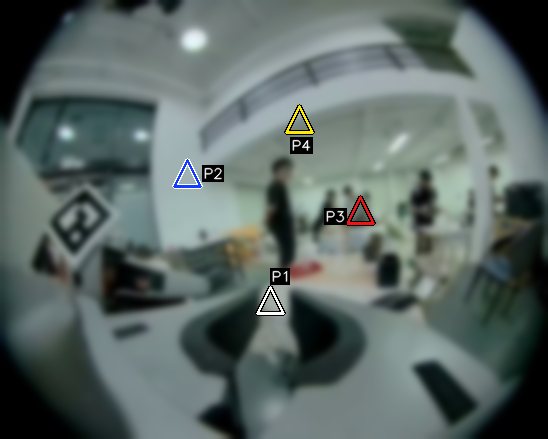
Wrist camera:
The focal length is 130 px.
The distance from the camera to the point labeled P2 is 2.64 metres.
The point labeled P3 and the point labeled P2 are 3.97 metres apart.
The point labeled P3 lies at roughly 2.37 metres from the camera.
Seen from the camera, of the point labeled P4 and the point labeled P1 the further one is the point labeled P4.
